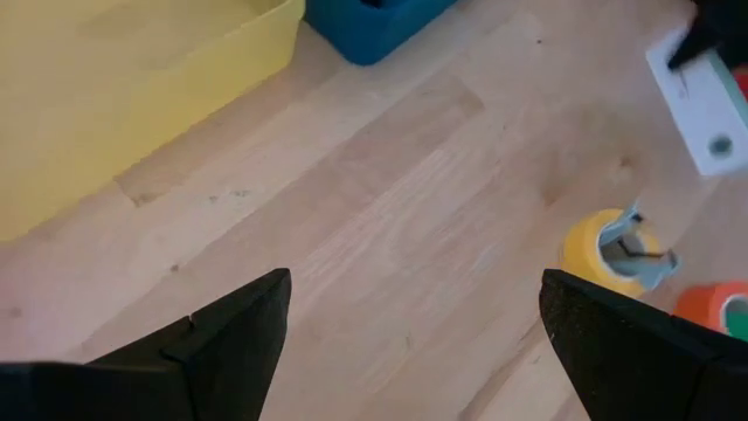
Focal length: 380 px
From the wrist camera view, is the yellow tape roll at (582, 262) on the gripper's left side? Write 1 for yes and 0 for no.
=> 0
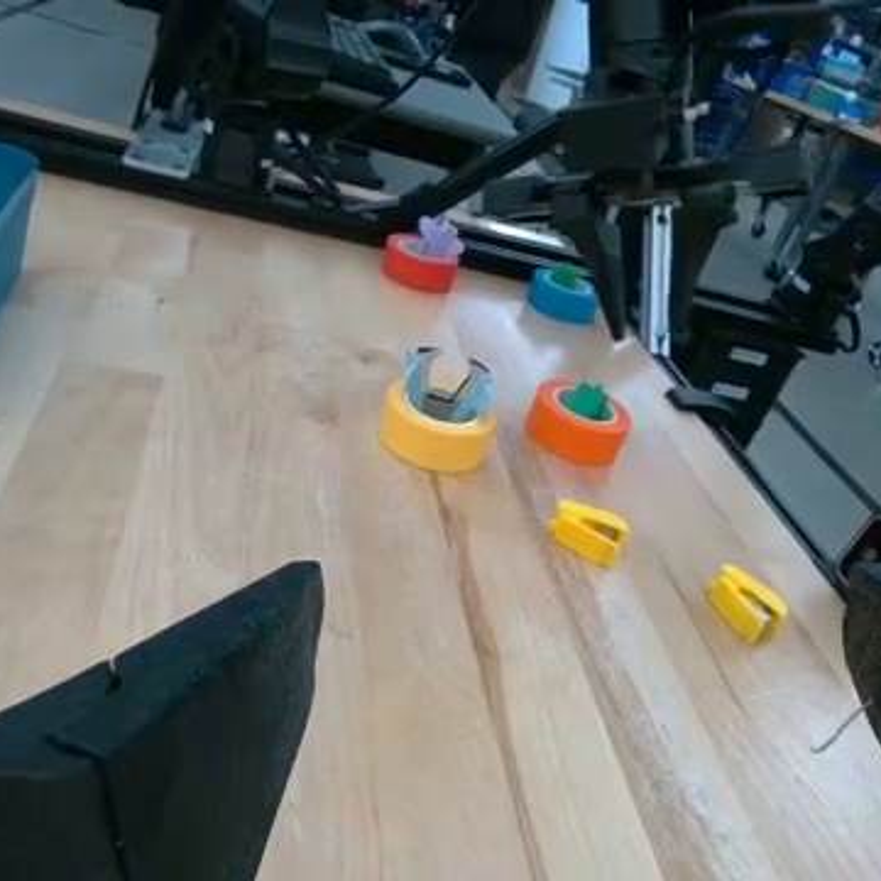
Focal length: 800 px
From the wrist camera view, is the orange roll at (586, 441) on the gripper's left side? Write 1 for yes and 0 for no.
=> 0
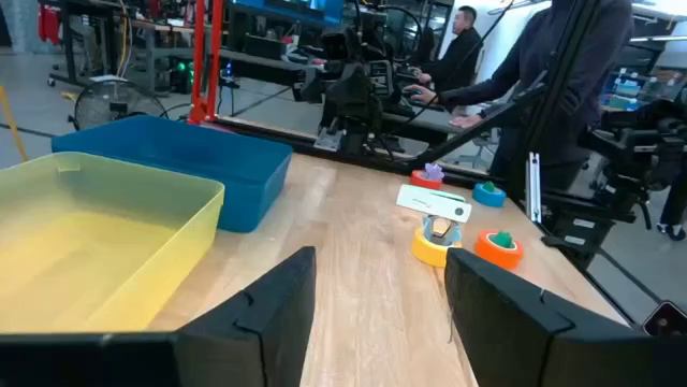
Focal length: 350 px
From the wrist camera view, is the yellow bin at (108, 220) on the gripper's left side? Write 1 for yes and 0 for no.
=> 1
